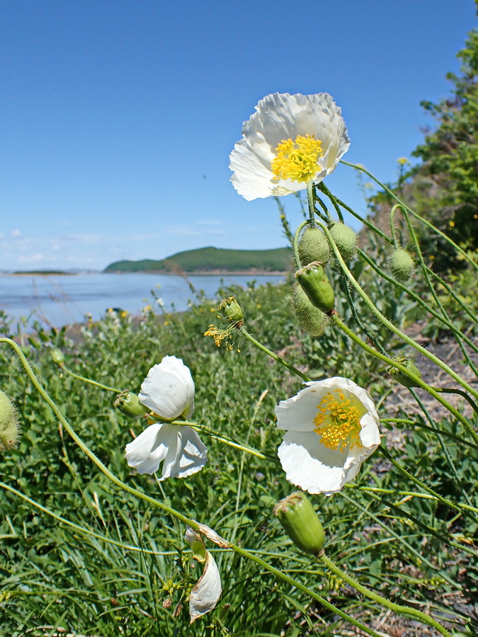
Q: What width must the gripper clear to close on the green seed pod located at column 301, row 522? Reply in plain English.
A: The green seed pod located at column 301, row 522: about 0.010 m.
Q: Can the hand, opened 0.1 m, get around the white poppy flower located at column 287, row 145? True or false?
A: True.
Q: What is the longest dimension of the green seed pod located at column 301, row 522? Reply in plain English.
A: close to 0.018 m
Q: Report the longest visible dimension of the wilted petal located at column 205, row 589. Reply in plain English.
A: About 0.021 m, I think.
